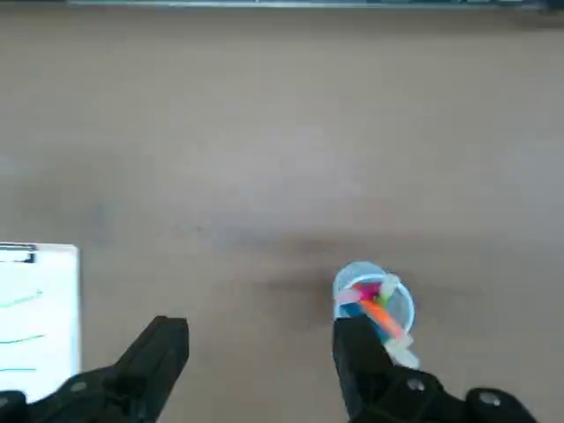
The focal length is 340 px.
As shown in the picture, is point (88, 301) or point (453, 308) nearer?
point (453, 308)

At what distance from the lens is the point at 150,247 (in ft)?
1.65

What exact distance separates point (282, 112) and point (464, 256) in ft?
1.07

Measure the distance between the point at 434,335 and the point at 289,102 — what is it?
38.9 cm

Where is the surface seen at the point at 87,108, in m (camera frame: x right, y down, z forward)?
(-0.292, -0.157, 0.500)

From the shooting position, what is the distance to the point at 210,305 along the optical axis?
50.1 cm

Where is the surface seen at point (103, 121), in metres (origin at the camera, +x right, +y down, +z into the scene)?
(-0.267, -0.139, 0.500)

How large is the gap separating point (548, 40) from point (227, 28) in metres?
0.44

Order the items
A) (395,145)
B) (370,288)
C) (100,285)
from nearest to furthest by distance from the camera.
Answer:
1. (370,288)
2. (395,145)
3. (100,285)

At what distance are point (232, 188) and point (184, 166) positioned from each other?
0.08m

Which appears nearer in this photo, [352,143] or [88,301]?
[352,143]

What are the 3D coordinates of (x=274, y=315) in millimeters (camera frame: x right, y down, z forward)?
(-15, 147, 496)

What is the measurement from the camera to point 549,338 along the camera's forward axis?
18.59 inches

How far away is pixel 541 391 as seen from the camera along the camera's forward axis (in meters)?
0.48

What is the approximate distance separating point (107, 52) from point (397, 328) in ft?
1.79

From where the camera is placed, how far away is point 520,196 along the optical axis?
467mm

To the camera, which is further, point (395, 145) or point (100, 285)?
point (100, 285)

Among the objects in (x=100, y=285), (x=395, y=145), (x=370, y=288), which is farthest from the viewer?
(x=100, y=285)

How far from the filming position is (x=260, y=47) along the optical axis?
481 mm

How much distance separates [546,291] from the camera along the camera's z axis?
18.50 inches

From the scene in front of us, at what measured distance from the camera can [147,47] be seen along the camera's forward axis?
49.1 cm

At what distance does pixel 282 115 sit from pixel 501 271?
37.8 centimetres

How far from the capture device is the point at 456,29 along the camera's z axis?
0.46 metres
